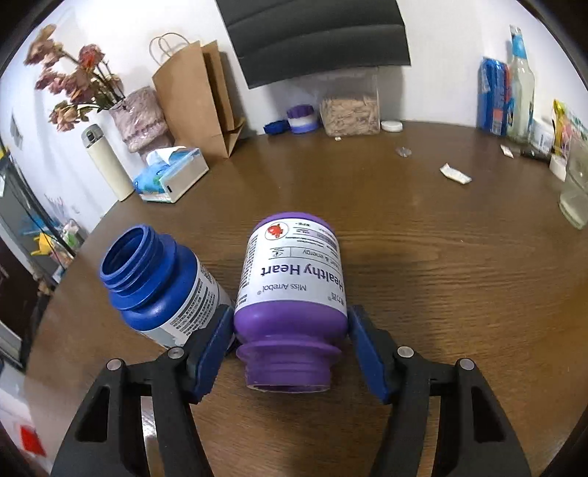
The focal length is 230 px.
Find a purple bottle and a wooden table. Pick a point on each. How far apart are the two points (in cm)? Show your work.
Purple bottle: pixel (292, 294), depth ≈ 9.9 cm
Wooden table: pixel (459, 294), depth ≈ 12.9 cm
Gap across the image ≈ 12.4 cm
Depth gap = 12.9 - 9.9 = 3.0 cm
Distance = sqrt(gap across the image^2 + depth gap^2) = sqrt(12.4^2 + 3.0^2) = 12.8 cm
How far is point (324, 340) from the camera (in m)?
0.097
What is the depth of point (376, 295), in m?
0.151
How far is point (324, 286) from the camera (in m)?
0.107
